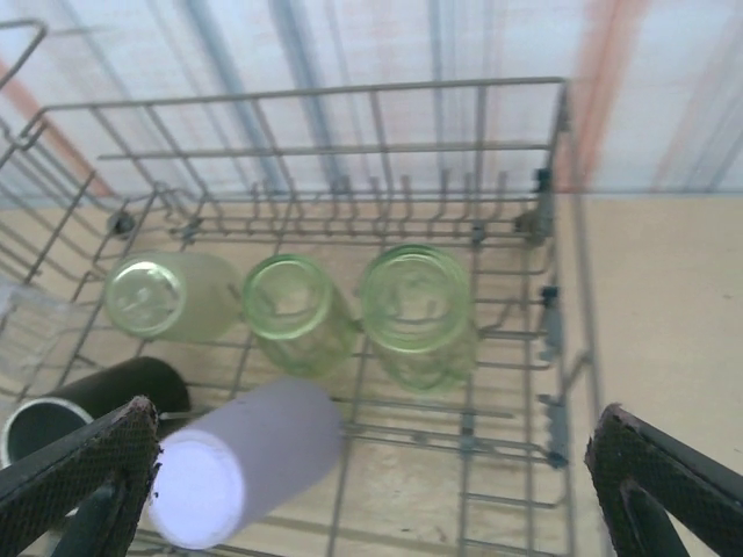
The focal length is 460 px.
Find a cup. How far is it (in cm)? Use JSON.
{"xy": [416, 298], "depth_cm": 24.3}
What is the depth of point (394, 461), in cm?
37.0
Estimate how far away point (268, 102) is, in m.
0.478
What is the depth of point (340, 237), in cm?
50.5
